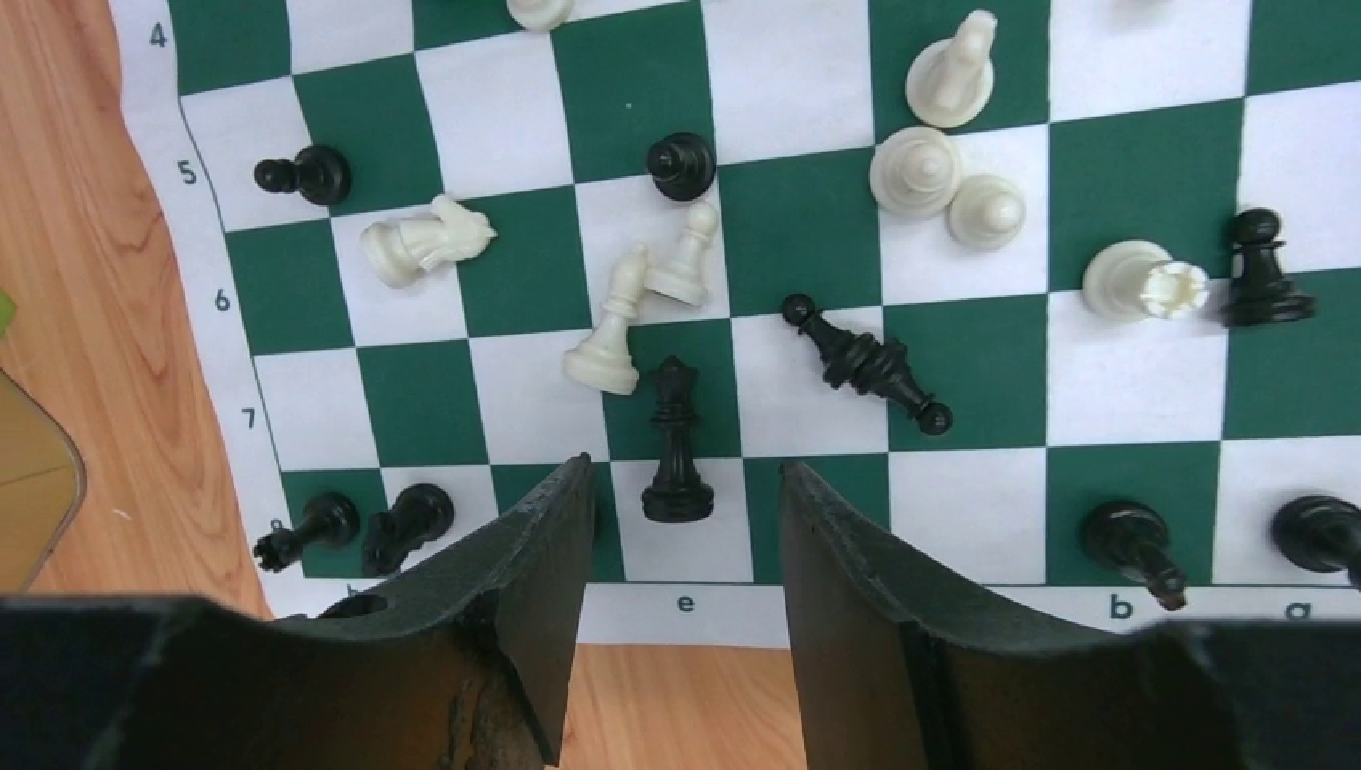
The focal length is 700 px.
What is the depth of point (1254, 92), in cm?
14.0
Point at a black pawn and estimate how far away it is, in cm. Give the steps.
Pixel: (1268, 300)
Opposite edges: (1269, 209), (1269, 323)
Apparent size = 323 - 209 = 114 px
Real size ≈ 2.4 cm
Depth = focal length · real size / apparent size = 700 · 2.4 / 114 = 14.7 cm
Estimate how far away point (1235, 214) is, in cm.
14.6
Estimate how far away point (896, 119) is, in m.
0.156
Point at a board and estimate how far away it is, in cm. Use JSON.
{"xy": [1169, 116], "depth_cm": 14.4}
